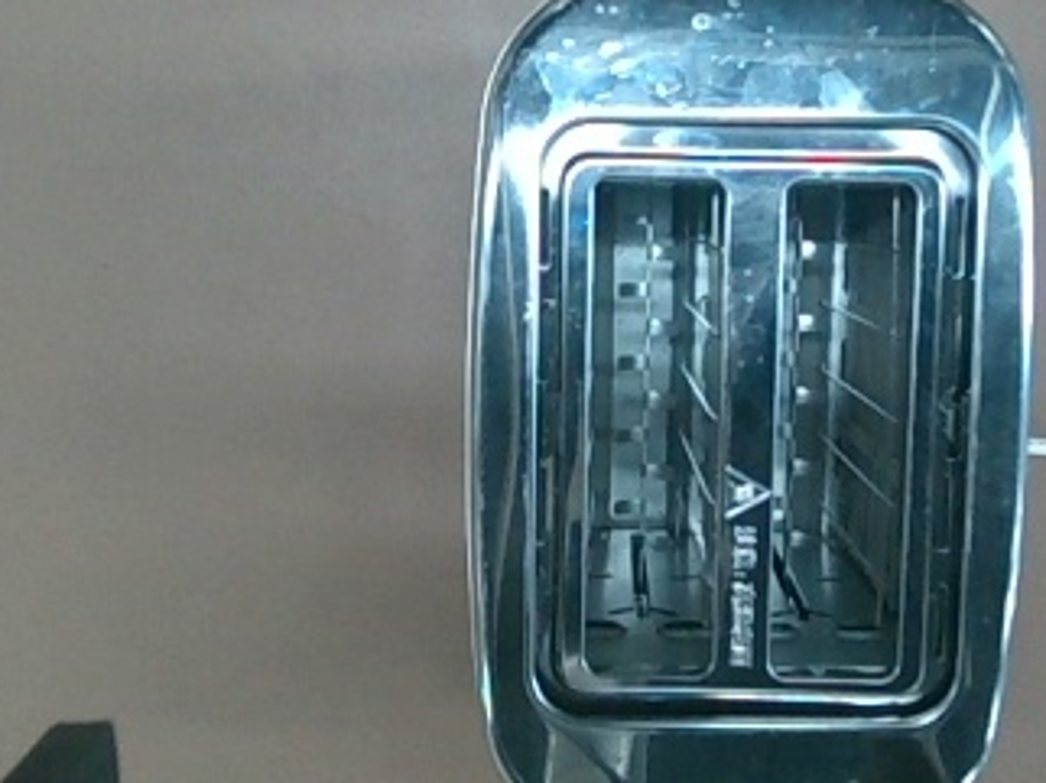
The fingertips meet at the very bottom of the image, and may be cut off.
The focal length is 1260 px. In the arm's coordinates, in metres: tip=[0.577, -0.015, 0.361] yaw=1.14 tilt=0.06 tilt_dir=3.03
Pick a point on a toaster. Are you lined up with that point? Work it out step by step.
Toaster: at (758, 462)
Where the gripper would land: (551, 482)
Offset right in the picture ≈ 0.057 m
Offset up in the picture ≈ 0.004 m
Picture right, in the arm's axes = (cos(yaw), sin(yaw)) = (cos(1.14), sin(1.14)) = (0.418, 0.909)
Picture up, in the arm's axes = (-sin(yaw), cos(yaw)) = (-0.909, 0.418)
Move = offset right * picture right + offset up * picture up = 0.057 * (0.418, 0.909) + 0.004 * (-0.909, 0.418) = (0.020, 0.053) m
Goal = tip + move = (0.577, -0.015) + (0.020, 0.053) = (0.597, 0.038) m
Length of the move = sqrt(0.020^2 + 0.053^2) = 0.057 m
Lined up (within 0.02 m)? 0.057 >= 0.02, so no
